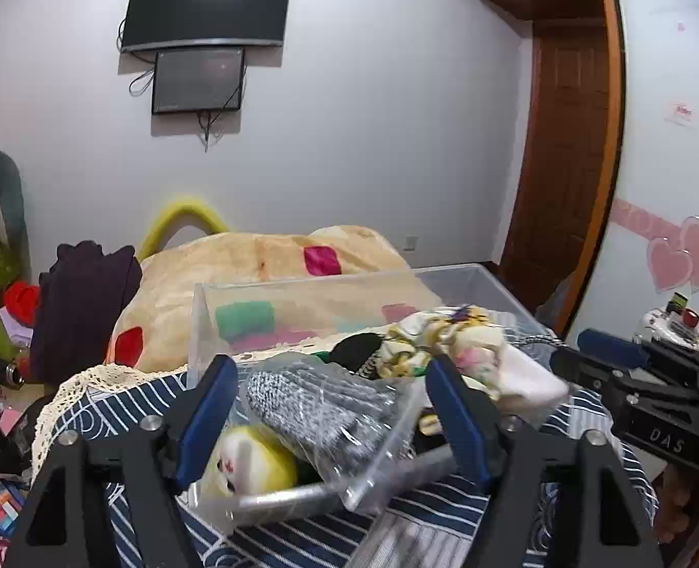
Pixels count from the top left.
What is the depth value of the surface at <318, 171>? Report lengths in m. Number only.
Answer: 1.50
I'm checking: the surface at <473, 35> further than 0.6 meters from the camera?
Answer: yes
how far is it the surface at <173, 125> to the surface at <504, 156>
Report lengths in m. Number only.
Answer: 2.08
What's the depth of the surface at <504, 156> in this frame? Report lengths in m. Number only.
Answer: 1.95
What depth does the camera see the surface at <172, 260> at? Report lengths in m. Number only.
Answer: 0.66
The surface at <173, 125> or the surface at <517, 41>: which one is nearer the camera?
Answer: surface at <173, 125>
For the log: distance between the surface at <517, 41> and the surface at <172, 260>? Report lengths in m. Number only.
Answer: 2.55
